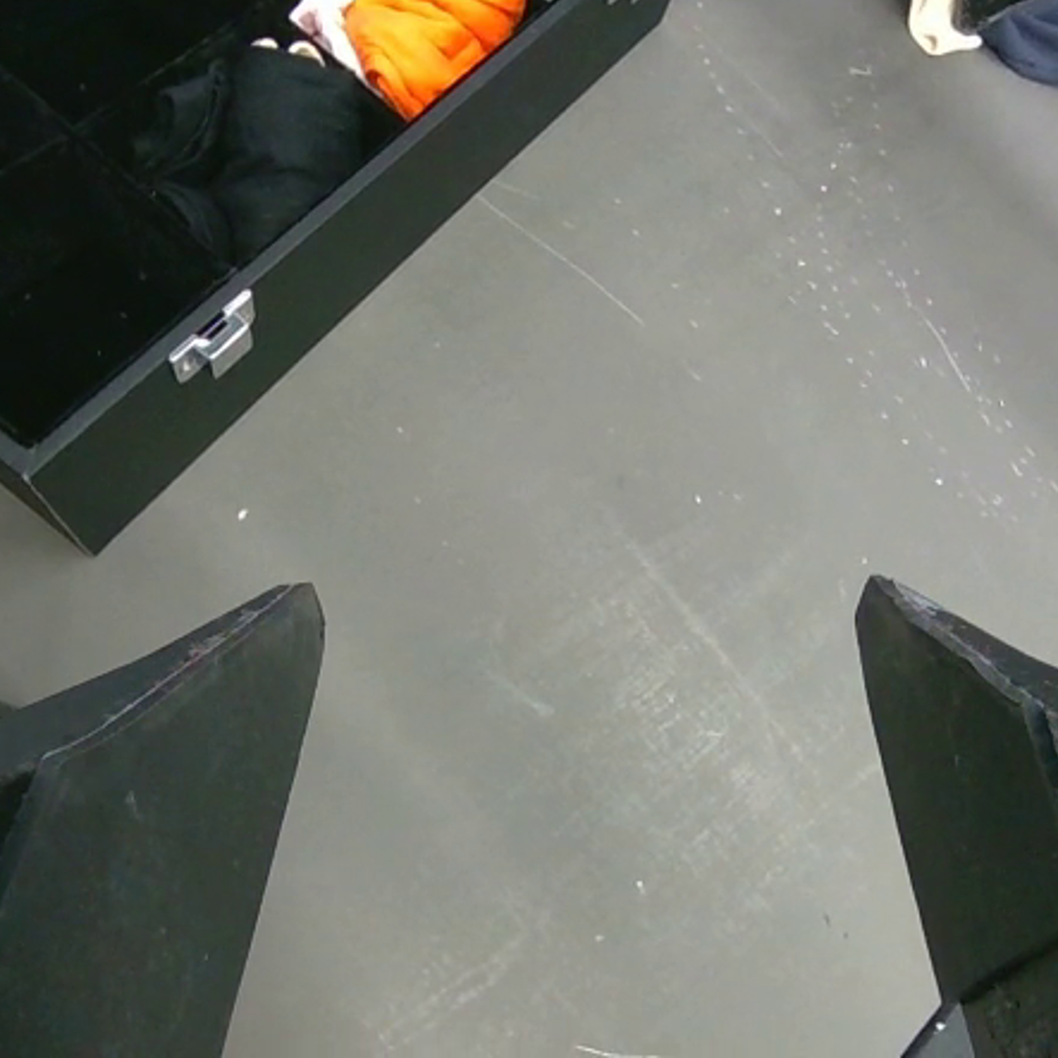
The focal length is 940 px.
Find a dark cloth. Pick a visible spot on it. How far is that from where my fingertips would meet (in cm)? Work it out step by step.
Where the fingertips would meet: at (584, 606), depth ≈ 14.9 cm
Dark cloth: at (261, 137), depth ≈ 30.6 cm
Ahead = object depth - fingertip depth = 30.6 - 14.9 = 15.7 cm
Right of the fingertips ≈ -10.5 cm
Down from the fingertips ≈ -13.4 cm
Distance = sqrt(ahead^2 + right^2 + down^2) = sqrt(15.7^2 + (-10.5)^2 + (-13.4)^2) = 23.2 cm
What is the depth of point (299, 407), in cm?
33.9
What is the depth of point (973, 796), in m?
0.105
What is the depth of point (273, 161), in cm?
30.6
